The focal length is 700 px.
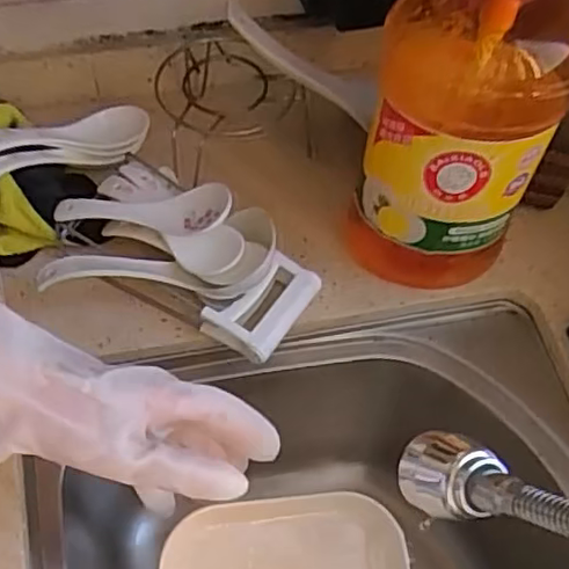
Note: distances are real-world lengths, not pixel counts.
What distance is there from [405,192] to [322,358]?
13.9 cm

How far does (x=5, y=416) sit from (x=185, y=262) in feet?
0.737

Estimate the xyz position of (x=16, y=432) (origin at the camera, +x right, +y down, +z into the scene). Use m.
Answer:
(-0.122, 0.068, 0.307)

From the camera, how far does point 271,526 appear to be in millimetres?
399

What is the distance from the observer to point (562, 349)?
1.742 ft

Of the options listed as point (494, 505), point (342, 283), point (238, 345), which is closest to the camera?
point (494, 505)

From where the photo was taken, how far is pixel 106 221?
52.7 cm

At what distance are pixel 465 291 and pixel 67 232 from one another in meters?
0.303

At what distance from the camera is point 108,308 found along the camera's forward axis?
0.521 metres

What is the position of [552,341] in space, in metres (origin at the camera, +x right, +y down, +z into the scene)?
(0.202, 0.047, 0.540)

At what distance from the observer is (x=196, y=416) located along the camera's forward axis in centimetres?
36.4

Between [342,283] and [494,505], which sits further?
[342,283]

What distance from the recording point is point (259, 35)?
1.822 ft

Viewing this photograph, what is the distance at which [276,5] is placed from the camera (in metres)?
0.667

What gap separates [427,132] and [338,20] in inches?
7.93

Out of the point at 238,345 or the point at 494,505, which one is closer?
the point at 494,505

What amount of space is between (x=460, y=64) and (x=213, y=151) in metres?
0.273

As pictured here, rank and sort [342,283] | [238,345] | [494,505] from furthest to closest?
[342,283] > [238,345] > [494,505]

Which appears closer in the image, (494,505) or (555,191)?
(494,505)

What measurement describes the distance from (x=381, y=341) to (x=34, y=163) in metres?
0.299

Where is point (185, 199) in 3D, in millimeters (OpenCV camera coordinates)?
(-71, -55, 515)

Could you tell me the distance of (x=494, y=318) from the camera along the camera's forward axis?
1.864 ft

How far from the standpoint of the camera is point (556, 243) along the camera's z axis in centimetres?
58.4
